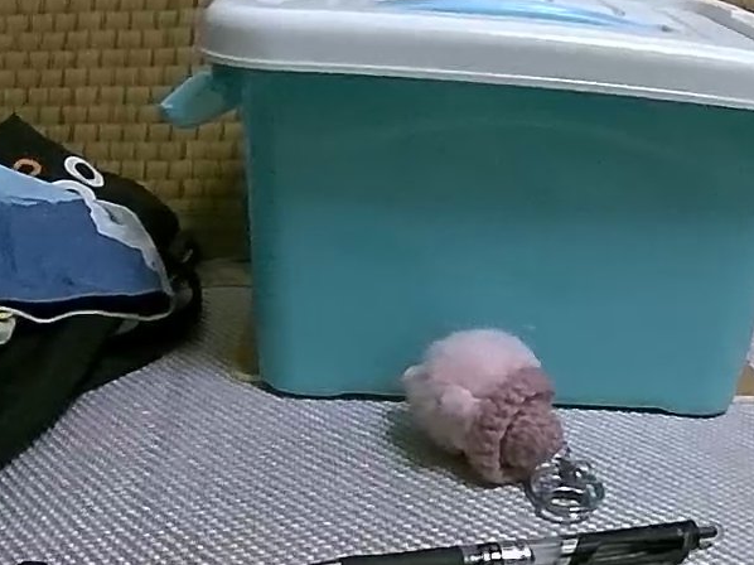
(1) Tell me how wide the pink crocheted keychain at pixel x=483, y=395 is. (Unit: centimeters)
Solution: 4.0 centimeters
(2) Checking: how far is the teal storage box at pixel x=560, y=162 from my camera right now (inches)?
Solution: 13.7 inches
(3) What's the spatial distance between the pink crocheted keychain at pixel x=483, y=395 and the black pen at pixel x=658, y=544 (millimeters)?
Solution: 81 millimeters
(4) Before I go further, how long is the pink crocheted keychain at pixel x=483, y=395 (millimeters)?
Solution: 83 millimeters
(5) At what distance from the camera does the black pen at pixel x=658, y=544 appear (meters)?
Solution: 0.296 meters
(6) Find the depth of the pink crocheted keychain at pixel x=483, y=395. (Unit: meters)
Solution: 0.332 meters
